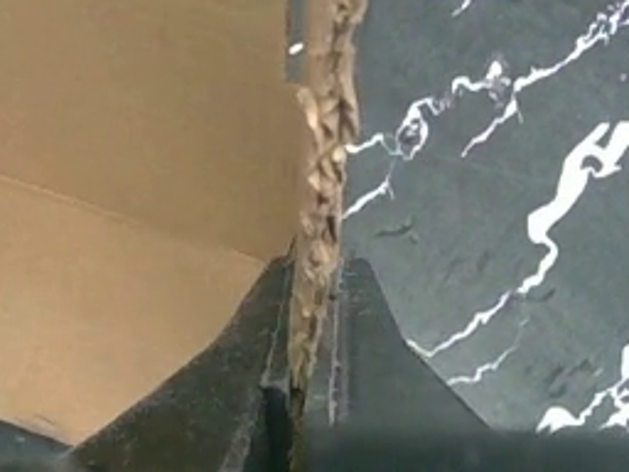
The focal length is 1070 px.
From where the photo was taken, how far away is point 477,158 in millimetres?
323

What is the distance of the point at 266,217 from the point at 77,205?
0.055 meters

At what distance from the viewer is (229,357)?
4.05 inches

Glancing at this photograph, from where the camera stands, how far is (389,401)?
0.092 metres

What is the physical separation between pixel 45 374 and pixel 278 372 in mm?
204

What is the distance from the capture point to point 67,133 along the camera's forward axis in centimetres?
26.8

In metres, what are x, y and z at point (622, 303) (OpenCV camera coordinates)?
(0.091, 0.020, 0.311)

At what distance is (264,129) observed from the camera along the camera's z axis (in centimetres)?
24.6

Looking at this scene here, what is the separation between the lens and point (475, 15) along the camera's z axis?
0.338 meters

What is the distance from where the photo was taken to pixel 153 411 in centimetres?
9.1

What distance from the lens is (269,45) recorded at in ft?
0.729

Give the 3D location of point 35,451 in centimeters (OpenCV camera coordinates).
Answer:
(-7.3, 5.6, 29.2)

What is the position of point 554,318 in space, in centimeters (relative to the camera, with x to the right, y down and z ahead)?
(7.0, 2.4, 30.9)

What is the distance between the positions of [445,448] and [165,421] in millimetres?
56

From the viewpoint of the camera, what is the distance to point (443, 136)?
1.065 ft
